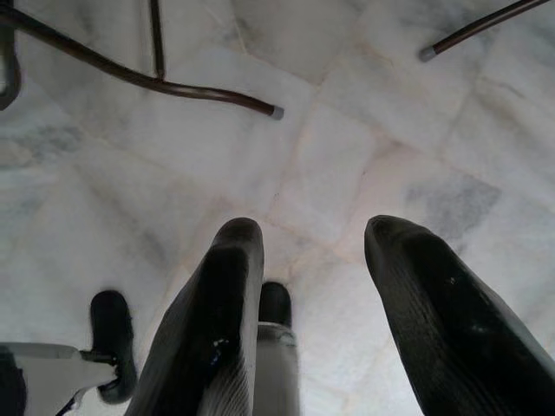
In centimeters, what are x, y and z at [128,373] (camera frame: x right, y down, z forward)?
(-26.0, 29.3, 61.0)

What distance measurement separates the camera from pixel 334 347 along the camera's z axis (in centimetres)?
63.7

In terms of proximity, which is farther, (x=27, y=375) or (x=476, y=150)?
(x=476, y=150)

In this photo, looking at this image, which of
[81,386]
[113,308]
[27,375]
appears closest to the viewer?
[27,375]

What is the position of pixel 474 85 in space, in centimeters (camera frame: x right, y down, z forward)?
(40.2, -24.6, 71.4)

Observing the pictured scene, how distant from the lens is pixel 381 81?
715mm

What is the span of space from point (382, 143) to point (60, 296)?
0.68m

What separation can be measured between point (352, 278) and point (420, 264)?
0.61 metres

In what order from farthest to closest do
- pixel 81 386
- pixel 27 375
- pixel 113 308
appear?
pixel 113 308, pixel 81 386, pixel 27 375

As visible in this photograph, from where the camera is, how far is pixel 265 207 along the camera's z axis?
0.67 m

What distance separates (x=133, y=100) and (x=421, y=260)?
2.495 ft

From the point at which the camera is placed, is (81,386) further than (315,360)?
No

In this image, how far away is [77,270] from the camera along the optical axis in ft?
2.18

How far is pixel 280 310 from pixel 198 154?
1.104ft

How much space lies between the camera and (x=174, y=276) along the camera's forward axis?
65.8 cm

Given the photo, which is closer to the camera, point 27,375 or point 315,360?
point 27,375

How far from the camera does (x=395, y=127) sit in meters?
0.70

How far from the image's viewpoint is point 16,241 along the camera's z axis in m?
0.68

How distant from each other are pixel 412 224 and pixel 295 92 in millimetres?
669

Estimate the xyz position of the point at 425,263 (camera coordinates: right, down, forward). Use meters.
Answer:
(0.029, 0.011, 0.069)

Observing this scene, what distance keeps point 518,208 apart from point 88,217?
83.0cm

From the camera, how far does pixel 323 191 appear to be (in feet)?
2.22

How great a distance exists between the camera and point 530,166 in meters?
0.69
